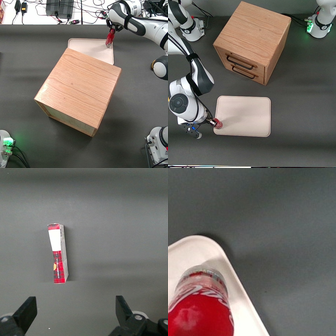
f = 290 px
Camera distance of the spot at <292, 288> in cm?
Answer: 32.7
Which sits further from the lens, the spot at <335, 205> or the coke bottle at <194, 325>?
Answer: spot at <335, 205>
Estimate the camera's range to the spot at <333, 171>. In cm, please.
Answer: 32.2
How far away from the viewer does the spot at <294, 329> sit in cm?
Answer: 33.0
